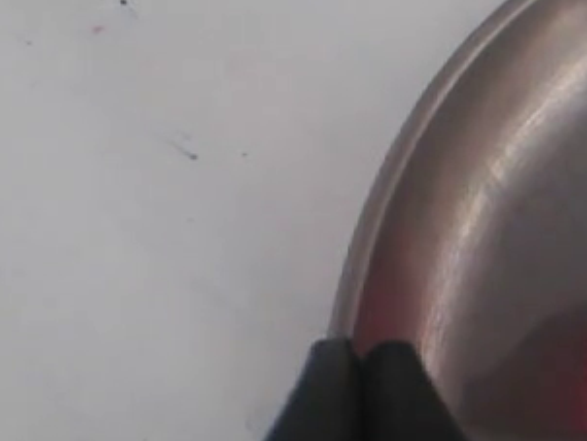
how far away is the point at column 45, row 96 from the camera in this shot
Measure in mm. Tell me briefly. The camera is 172 millimetres from the point at column 45, row 96.
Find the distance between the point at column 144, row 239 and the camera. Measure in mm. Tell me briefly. The depth is 165 millimetres.
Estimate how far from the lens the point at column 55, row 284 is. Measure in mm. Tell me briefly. About 160 millimetres from the camera.
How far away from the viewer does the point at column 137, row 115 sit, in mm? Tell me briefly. Roughly 174 millimetres.
